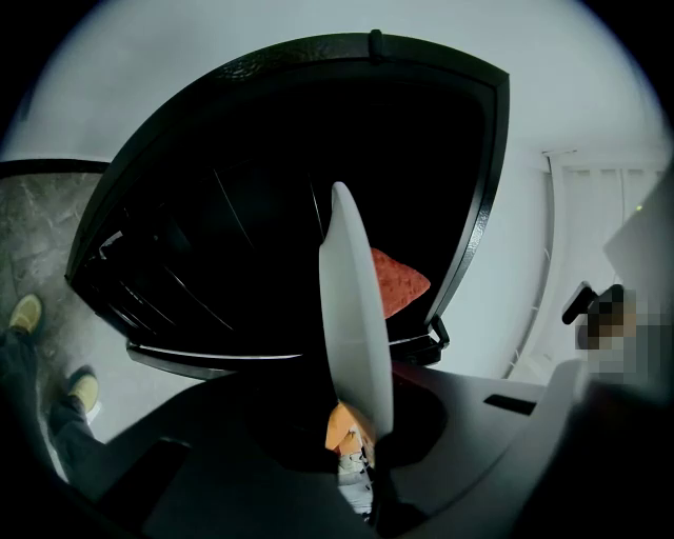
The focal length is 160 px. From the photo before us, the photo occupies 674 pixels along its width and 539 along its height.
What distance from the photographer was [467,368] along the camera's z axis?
77.0cm

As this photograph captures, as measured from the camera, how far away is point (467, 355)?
0.744m

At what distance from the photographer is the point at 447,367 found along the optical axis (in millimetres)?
786

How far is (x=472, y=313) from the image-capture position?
0.678 meters

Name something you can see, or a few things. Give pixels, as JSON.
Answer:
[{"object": "wedge", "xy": [398, 279]}, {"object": "plate", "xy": [353, 305]}]

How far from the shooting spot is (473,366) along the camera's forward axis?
75.9cm

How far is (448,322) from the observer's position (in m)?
0.712

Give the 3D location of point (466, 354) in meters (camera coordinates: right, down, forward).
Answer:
(0.766, 0.524, 0.743)

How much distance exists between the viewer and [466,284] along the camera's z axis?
2.130ft

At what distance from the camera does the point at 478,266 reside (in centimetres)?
61.8
